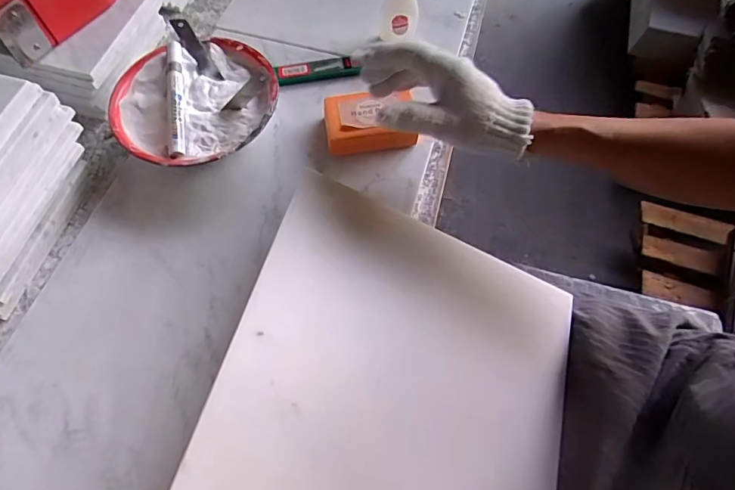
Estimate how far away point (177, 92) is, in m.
0.45
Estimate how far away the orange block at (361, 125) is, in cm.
47.2
